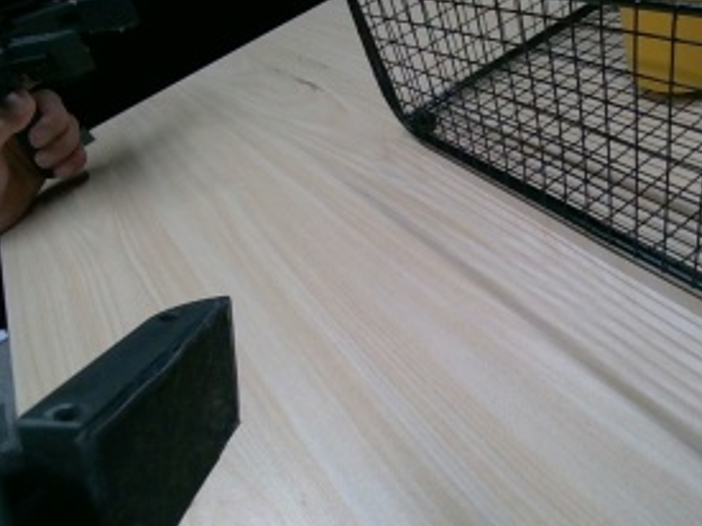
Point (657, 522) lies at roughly 14.5 cm from the camera.
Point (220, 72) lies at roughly 57.8 cm from the camera.
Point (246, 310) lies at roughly 28.6 cm from the camera.
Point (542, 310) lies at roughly 21.4 cm from the camera.
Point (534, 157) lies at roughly 28.2 cm from the camera.
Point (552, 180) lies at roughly 26.6 cm from the camera.
